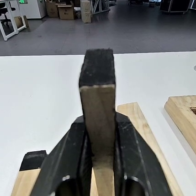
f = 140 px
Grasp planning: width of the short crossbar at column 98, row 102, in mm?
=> 13 mm
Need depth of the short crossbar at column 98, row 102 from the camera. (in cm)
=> 5.7 cm
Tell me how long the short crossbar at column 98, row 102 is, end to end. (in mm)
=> 88 mm
